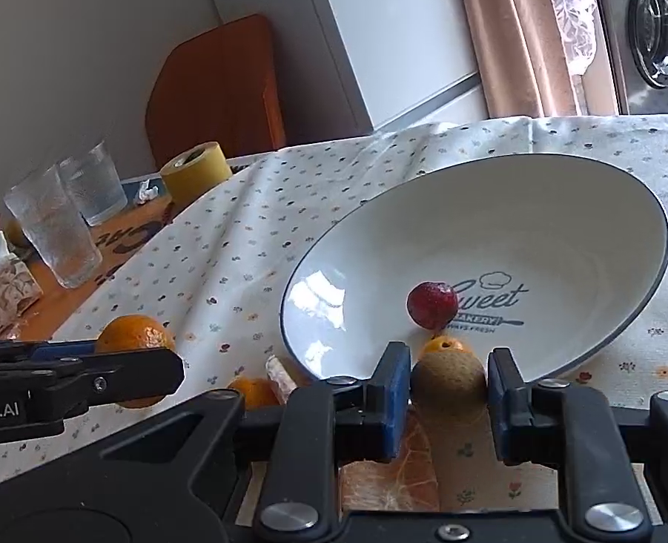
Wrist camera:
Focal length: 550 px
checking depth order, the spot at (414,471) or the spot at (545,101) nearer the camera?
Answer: spot at (414,471)
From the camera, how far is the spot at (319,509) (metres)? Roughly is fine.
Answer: 0.06
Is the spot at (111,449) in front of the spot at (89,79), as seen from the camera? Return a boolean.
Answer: true
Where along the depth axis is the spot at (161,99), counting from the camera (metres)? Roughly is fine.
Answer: 1.35
